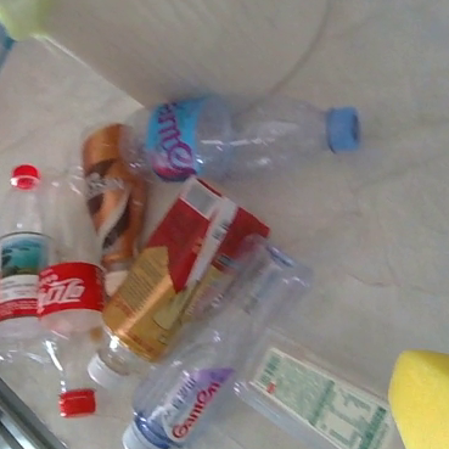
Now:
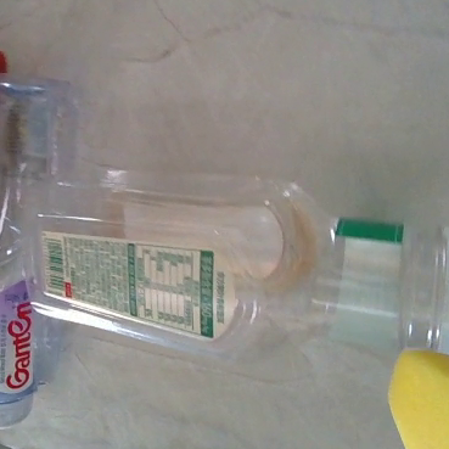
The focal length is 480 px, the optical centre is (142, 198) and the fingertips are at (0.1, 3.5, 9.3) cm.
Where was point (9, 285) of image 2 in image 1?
[218, 366]
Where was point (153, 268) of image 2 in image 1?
[341, 402]
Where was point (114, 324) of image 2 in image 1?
[290, 424]
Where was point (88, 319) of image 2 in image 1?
[269, 413]
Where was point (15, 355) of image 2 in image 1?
[189, 414]
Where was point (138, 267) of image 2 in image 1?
[330, 396]
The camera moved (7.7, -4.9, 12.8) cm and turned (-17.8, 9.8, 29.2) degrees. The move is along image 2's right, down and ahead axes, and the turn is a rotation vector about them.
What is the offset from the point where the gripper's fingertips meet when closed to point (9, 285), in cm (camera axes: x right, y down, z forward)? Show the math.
Match in image 1: (218, 366)
Lens distortion: small
Corrected for the turn = (218, 366) rotated by (17.8, -9.8, -29.2) degrees = (168, 181)
Parallax in x = 168 - 9 = 159 px
Pixels from centre = 168 - 142 = 26 px
Depth = (focal length * move right - pixels from centre * move ahead) / parallax = (480 * 7.7 - 26 * 12.8) / 159 = (3696 - 332.8) / 159 = 3363.2 / 159 = 21.2 cm
Right of the camera = (x - centre x) * depth / focal length = (9 - 142) * 21.2 / 480 = -5.9 cm
Down from the camera = (y - centre y) * depth / focal length = (285 - 198) * 21.2 / 480 = 3.8 cm
From the fingertips = (right, down, depth) - fingertips = (-5.9, 3.8, 21.2) - (0.1, 3.5, 9.3) = (-6.0, 0.3, 11.9) cm
Between the fingers? no
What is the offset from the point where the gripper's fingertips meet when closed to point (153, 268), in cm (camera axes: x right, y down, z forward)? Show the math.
Match in image 1: (341, 402)
Lens distortion: small
Corrected for the turn = (341, 402) rotated by (17.8, -9.8, -29.2) degrees = (276, 152)
Parallax in x = 276 - 153 = 123 px
Pixels from centre = 276 - 142 = 134 px
Depth = (focal length * move right - pixels from centre * move ahead) / parallax = (480 * 7.7 - 134 * 12.8) / 123 = (3696 - 1715.2) / 123 = 1980.8 / 123 = 16.1 cm
Right of the camera = (x - centre x) * depth / focal length = (153 - 142) * 16.1 / 480 = 0.4 cm
Down from the camera = (y - centre y) * depth / focal length = (268 - 198) * 16.1 / 480 = 2.3 cm
From the fingertips = (right, down, depth) - fingertips = (0.4, 2.3, 16.1) - (0.1, 3.5, 9.3) = (0.3, -1.2, 6.8) cm
Between the fingers? no
